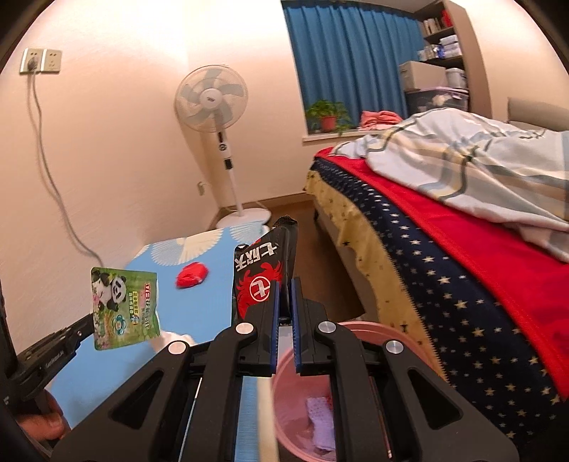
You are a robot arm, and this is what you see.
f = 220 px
Looking at the spot at (254,216) and the pink bin at (301,391), what sits nearer the lens is the pink bin at (301,391).
From the camera's viewpoint, the farther of the red crab at (263,273) and the spot at (153,128) is the spot at (153,128).
From the viewpoint of this photo, the spot at (277,378) is 0.280 meters away.
